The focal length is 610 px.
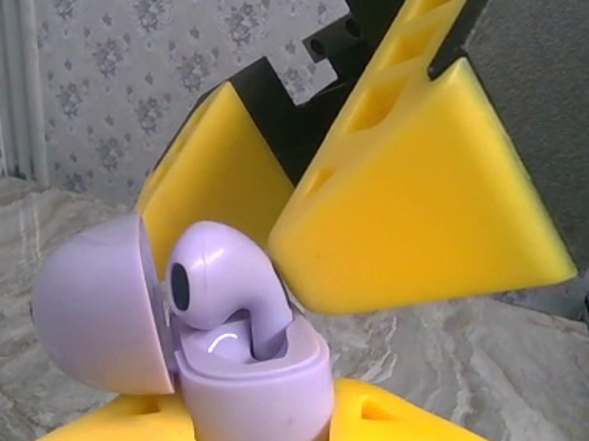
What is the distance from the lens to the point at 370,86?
9.5 cm

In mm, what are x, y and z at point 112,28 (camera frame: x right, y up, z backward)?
(-221, 234, -718)

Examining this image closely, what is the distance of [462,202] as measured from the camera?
0.273 ft

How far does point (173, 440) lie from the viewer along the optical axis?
0.243 feet

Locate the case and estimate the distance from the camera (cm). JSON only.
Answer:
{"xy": [252, 415], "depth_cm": 7.7}

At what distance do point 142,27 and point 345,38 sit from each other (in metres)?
0.586

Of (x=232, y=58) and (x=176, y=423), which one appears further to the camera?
(x=232, y=58)

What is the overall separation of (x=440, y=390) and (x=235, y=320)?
47.7 centimetres

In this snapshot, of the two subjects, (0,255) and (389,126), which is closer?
(389,126)

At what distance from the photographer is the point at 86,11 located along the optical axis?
28.19 inches

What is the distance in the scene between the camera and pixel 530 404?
52.5 centimetres

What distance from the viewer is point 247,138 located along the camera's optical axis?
188mm

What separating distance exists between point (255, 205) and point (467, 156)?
113 mm

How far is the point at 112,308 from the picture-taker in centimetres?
7.5

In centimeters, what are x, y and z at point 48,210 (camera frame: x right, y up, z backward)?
(-29.3, 1.2, -70.9)

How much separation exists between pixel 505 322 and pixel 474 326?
0.037 meters

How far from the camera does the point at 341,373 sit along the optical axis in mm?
531

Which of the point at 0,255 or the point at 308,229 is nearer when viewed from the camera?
the point at 308,229
